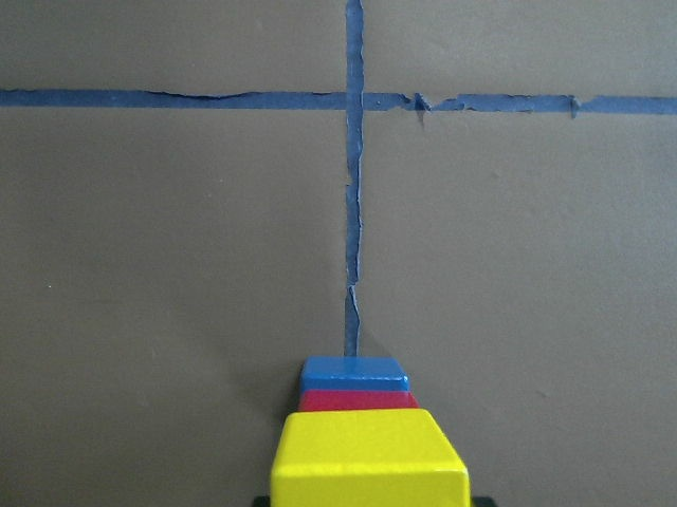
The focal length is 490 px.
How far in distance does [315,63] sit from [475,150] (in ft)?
0.336

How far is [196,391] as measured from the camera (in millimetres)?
271

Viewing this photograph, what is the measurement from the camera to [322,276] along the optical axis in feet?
0.900

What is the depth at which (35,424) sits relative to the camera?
0.269m

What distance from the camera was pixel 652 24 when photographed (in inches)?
11.12

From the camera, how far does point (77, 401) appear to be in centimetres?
27.0

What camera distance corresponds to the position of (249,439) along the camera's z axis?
272 millimetres

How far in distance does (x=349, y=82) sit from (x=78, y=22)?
0.155 meters

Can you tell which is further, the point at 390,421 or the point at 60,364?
the point at 60,364

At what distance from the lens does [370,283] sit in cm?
27.5

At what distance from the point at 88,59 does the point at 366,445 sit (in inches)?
10.05

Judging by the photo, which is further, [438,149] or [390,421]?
[438,149]

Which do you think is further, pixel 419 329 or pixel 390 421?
pixel 419 329

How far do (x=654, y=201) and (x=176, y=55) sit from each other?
28.3 cm

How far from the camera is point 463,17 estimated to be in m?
0.280

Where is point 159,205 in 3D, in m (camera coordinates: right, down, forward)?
(-0.100, -0.028, 0.273)

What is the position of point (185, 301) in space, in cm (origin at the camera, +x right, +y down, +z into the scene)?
(-8.5, 2.5, 27.2)

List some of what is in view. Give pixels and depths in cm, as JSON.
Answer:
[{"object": "yellow block", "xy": [370, 455], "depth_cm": 14.3}]
